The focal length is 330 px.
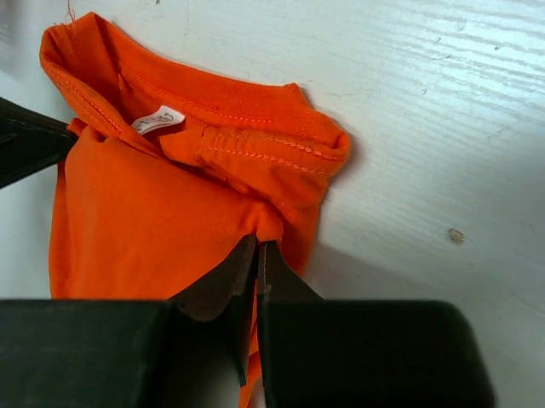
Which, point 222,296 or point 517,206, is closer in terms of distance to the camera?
point 222,296

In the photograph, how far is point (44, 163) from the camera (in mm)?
236

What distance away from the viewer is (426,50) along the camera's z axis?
12.2cm

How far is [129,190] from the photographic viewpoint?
0.18 metres

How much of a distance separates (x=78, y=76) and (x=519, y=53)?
0.758ft

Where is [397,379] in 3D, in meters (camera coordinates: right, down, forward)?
(0.011, 0.016, 0.030)

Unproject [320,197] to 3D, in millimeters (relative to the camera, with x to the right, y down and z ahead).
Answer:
(21, -5, 148)

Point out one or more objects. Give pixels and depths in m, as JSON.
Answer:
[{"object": "orange t-shirt", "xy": [170, 204], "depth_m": 0.169}]

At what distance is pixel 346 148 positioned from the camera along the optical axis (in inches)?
5.22

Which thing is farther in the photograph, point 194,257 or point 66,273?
point 66,273

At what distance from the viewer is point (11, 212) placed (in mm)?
461

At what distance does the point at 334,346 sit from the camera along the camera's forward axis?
3.2 centimetres

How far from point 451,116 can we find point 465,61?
1.9 centimetres

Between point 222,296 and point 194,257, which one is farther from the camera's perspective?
point 194,257

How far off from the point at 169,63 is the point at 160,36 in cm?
3.2

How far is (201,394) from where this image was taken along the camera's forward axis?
52 millimetres

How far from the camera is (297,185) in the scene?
13.9 cm

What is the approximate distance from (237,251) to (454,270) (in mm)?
84
